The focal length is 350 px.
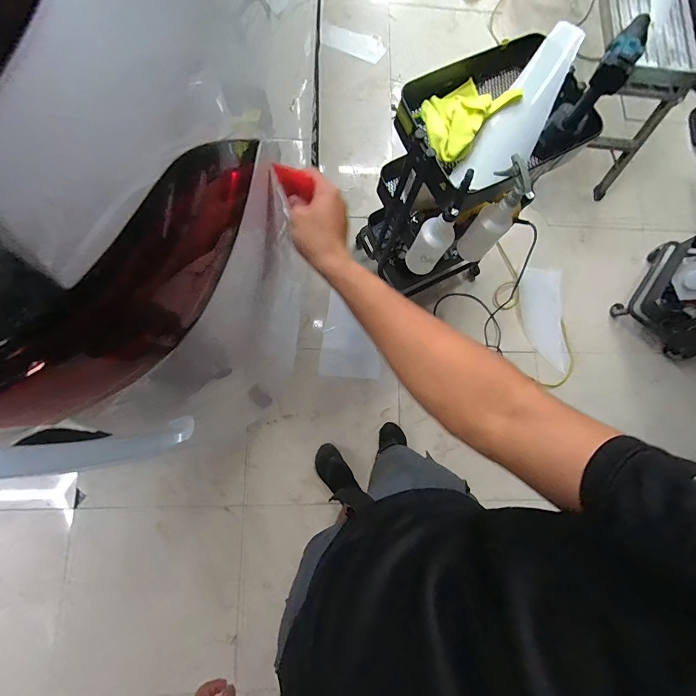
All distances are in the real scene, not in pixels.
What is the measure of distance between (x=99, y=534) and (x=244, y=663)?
68.1 centimetres

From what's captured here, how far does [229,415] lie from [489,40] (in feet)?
7.584

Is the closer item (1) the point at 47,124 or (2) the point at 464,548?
(1) the point at 47,124

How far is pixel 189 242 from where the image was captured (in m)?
0.348

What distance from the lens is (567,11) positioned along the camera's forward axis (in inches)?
74.14

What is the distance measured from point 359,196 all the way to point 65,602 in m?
1.890

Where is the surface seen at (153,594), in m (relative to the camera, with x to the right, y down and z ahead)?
(-0.700, 0.887, 1.258)

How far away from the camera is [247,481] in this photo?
1.305m

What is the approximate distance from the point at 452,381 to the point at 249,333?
1.100 m

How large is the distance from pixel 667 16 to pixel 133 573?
279.7 cm

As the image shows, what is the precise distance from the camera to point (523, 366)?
1453 millimetres

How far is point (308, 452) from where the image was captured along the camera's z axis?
132.8cm

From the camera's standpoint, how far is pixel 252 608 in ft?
4.022

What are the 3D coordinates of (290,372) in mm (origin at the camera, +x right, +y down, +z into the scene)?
(-227, 97, 1368)

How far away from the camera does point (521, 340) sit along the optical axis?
1491 millimetres

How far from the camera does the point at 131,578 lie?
4.127ft

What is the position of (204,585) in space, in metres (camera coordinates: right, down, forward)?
(-0.517, 0.853, 1.256)

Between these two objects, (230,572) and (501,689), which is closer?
(501,689)

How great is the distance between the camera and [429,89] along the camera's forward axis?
842mm

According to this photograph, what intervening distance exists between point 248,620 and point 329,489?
518 mm

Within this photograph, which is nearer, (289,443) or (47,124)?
(47,124)

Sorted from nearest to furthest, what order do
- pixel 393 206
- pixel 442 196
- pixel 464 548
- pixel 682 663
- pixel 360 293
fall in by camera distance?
1. pixel 682 663
2. pixel 464 548
3. pixel 360 293
4. pixel 442 196
5. pixel 393 206

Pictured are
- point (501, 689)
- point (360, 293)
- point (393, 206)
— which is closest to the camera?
point (501, 689)
